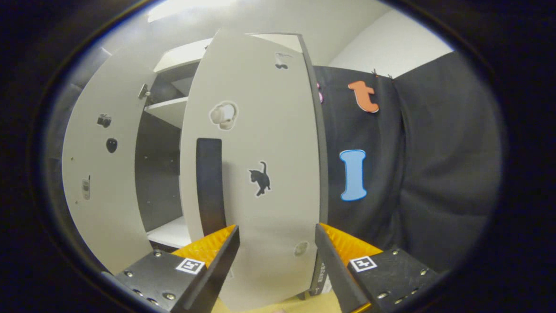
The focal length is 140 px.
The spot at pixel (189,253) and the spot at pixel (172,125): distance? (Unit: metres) 0.508 m
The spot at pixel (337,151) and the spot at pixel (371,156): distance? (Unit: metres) 0.211 m
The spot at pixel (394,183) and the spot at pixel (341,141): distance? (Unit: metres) 0.458 m
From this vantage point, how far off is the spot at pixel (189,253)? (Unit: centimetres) 6.3 cm
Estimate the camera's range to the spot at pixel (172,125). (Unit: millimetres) 395 mm
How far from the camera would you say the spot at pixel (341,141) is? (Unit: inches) 26.9 in
